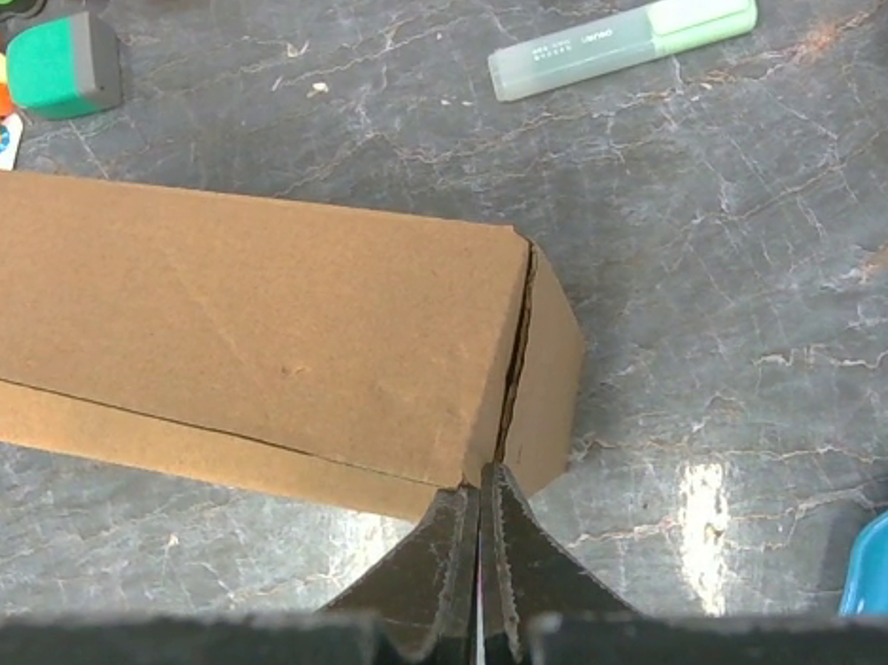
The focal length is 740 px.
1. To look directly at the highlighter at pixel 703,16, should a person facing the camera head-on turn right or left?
Left.
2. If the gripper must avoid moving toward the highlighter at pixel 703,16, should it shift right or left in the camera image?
Left.
